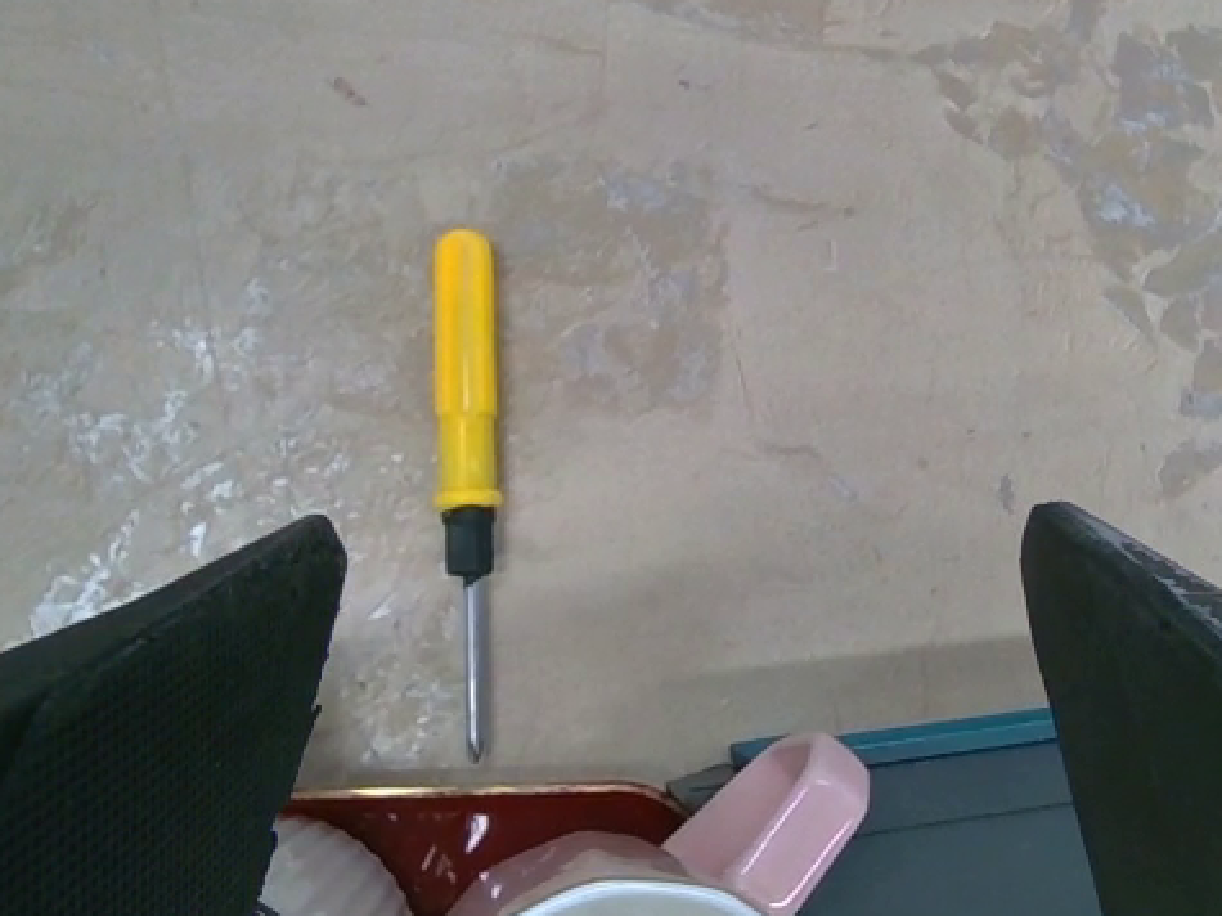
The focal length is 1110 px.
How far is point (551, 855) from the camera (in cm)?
25.1
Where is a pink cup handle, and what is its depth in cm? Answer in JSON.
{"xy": [757, 845], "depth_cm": 21.7}
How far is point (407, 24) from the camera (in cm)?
34.9
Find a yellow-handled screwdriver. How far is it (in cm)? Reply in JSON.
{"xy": [469, 497], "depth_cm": 30.1}
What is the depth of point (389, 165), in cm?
33.7
